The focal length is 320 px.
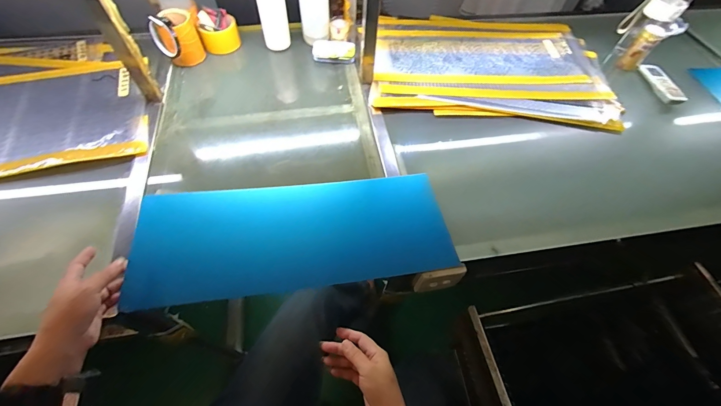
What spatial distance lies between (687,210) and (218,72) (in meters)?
1.133

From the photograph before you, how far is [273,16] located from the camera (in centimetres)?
81.5

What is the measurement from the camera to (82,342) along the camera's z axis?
0.374 meters

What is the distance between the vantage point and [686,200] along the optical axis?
2.260ft

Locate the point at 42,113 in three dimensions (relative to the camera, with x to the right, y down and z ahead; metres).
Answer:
(-0.646, -0.182, 0.647)

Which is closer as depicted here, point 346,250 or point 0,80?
point 346,250

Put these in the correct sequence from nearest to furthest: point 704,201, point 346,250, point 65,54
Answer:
point 346,250
point 704,201
point 65,54

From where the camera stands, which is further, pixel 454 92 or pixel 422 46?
pixel 422 46

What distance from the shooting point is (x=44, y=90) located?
2.269 ft

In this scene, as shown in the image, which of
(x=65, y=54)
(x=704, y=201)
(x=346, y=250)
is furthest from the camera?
(x=65, y=54)

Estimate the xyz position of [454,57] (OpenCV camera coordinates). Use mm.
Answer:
(260, -401, 877)

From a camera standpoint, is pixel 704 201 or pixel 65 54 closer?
pixel 704 201

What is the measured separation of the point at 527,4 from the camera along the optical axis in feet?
4.935

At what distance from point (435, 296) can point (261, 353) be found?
0.486 meters

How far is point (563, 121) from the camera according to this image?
77.5cm

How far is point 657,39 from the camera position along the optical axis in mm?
817

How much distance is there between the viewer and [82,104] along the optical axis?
67.2cm

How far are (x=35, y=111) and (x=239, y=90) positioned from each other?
0.398 m

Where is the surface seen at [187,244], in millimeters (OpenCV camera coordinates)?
(-287, 68, 529)

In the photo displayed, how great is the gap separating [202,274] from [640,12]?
124.6 centimetres

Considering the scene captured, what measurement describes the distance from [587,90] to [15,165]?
4.174 ft

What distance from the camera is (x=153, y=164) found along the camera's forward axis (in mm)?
644

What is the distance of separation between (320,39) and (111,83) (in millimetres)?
506
